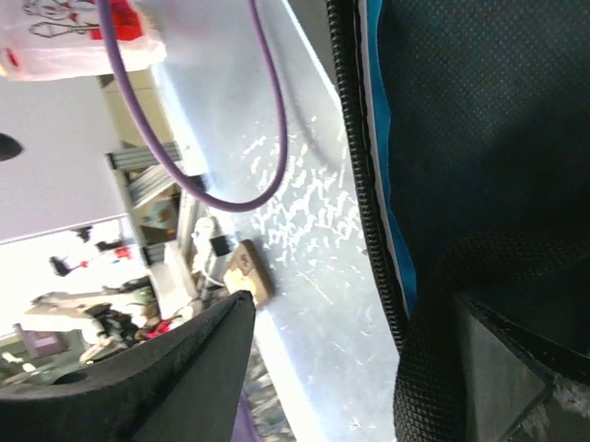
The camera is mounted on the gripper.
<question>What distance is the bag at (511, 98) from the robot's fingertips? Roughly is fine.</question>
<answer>about 3 inches</answer>
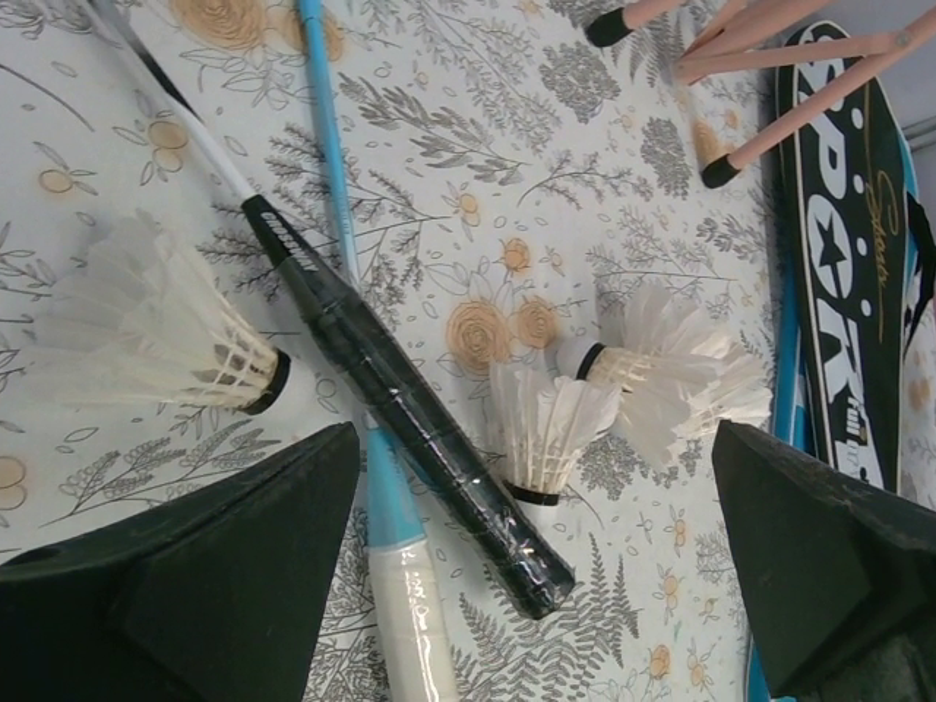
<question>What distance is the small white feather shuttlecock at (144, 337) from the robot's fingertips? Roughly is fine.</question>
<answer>about 4 inches</answer>
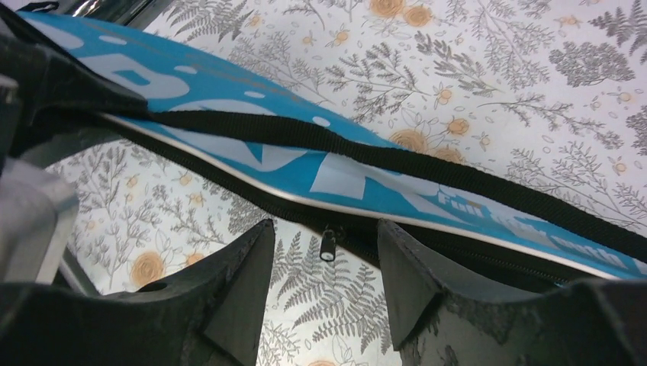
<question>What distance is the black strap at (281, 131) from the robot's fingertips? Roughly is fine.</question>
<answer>about 3 inches</answer>
